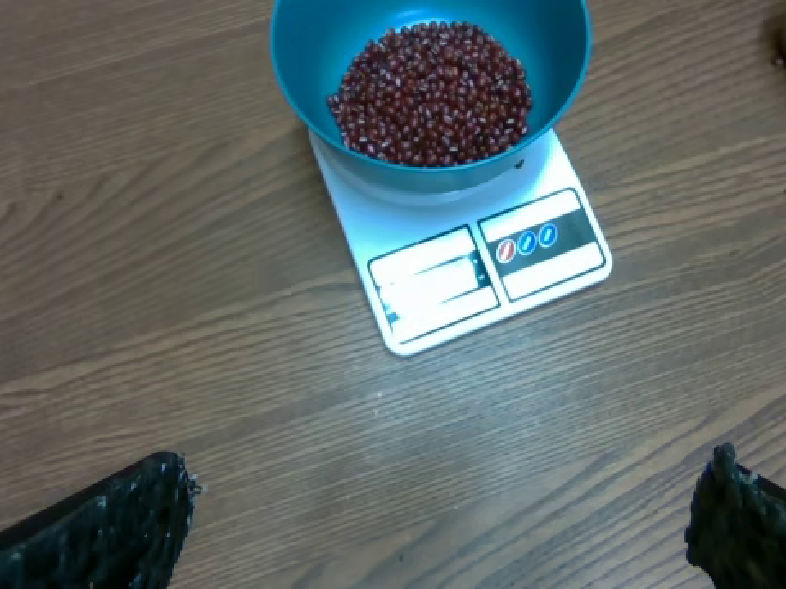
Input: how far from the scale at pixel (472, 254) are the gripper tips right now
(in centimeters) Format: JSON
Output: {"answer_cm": 24.2}
